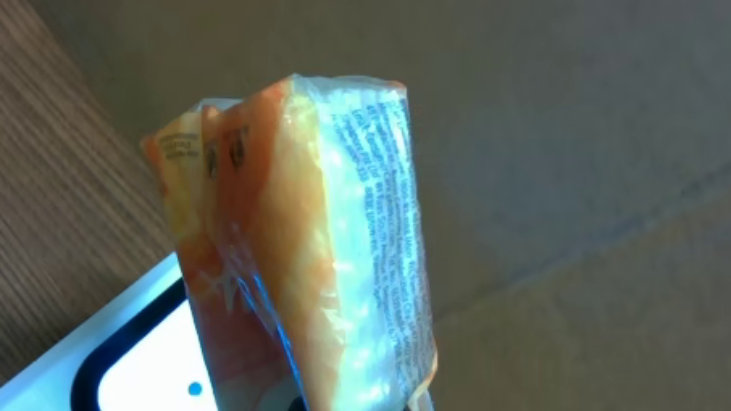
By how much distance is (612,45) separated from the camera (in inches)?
7.66

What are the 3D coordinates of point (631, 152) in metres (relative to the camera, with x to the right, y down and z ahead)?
(0.102, -0.020, 0.201)

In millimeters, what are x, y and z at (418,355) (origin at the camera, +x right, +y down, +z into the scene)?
(9, 25, 87)

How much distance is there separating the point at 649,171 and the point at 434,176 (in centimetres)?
8.6

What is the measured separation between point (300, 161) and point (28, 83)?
0.25 metres

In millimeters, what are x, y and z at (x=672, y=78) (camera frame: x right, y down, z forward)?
(110, -46, 189)

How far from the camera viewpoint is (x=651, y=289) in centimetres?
21.0

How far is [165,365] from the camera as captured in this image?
0.15 m

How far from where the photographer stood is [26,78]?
0.26 meters

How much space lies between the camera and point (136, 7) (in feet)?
0.91

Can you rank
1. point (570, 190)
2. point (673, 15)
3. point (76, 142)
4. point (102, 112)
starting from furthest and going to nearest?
point (102, 112) > point (76, 142) > point (570, 190) > point (673, 15)

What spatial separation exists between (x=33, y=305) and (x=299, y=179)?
0.18 m

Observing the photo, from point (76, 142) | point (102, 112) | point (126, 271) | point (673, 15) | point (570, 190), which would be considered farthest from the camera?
point (102, 112)

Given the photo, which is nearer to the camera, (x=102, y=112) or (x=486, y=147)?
(x=486, y=147)

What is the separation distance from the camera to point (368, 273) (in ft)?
0.25

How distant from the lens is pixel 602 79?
0.20 meters

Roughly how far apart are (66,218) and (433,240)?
0.16 meters

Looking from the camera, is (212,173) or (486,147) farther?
(486,147)

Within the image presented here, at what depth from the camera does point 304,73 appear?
0.822 feet

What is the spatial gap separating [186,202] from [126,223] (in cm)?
17.7

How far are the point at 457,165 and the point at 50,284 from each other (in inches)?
6.91

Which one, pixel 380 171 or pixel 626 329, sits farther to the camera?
pixel 626 329

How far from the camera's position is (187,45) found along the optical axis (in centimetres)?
27.3
